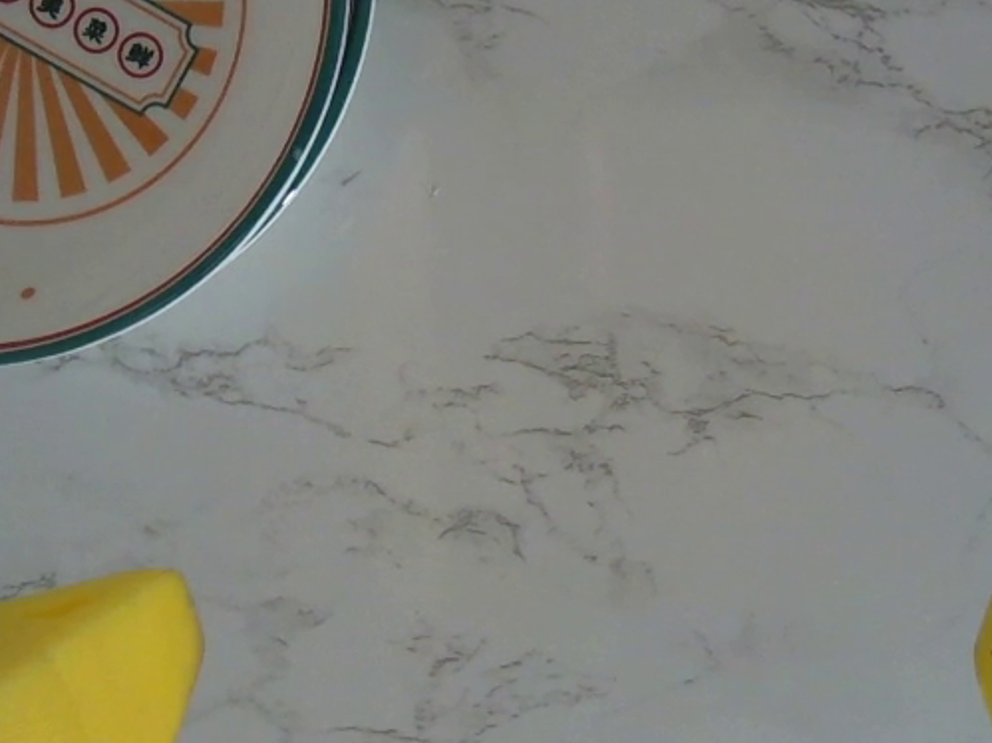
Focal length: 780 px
1. Find the gripper displacement, left-right and up-down in the camera view, that aligns it with the orange sunburst near (48, 149).
15.1 centimeters left, 2.2 centimeters up
2. How far apart sideways are the gripper tips and the round plate near (144, 60), and in what direction?
12.4 centimeters left
3. How far is it, along the gripper's heading, from the fingertips to the round plate near (144, 60)?
15.7 centimeters
4. How far forward is the orange sunburst near (48, 149), measured from the fingertips along where the gripper points?
14.5 centimeters
